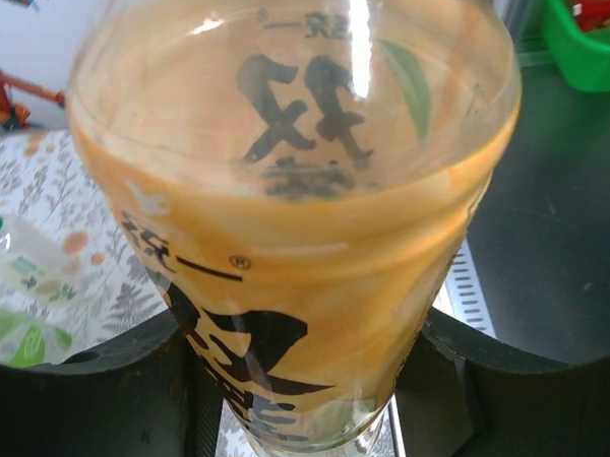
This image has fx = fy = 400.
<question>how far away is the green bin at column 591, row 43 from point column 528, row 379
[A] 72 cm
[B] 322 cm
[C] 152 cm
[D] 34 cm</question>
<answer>[A]</answer>
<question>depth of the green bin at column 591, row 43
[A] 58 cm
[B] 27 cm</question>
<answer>[A]</answer>
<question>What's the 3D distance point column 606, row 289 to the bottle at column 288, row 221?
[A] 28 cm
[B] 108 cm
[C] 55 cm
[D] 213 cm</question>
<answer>[C]</answer>
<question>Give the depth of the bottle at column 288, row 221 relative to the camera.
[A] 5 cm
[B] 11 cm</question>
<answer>[A]</answer>
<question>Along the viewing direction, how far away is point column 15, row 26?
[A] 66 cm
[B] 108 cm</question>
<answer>[A]</answer>
